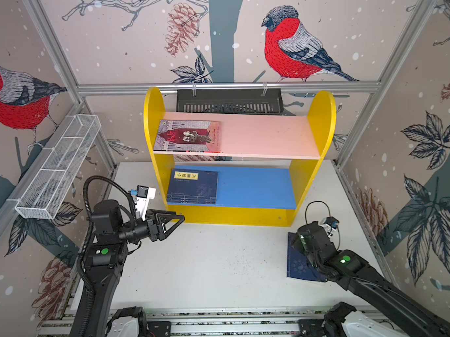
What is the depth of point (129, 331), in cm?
59.7
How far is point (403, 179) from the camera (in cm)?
82.9
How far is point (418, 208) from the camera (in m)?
0.770
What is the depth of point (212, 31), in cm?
82.7
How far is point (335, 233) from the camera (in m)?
0.703
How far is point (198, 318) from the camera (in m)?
0.780
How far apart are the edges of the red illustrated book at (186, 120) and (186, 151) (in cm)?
12.1
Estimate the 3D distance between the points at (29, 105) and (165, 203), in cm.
53.2
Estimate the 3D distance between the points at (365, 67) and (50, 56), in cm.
114.5
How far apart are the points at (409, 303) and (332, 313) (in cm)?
24.6
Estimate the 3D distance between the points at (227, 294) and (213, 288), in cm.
5.5
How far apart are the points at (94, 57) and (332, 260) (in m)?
1.013
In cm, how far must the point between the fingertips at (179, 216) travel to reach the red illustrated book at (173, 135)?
24.8
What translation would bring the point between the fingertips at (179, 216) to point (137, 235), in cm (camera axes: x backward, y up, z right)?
7.5, -4.0, -9.8
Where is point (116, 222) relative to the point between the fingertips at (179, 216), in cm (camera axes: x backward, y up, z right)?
11.4, 0.0, -13.6
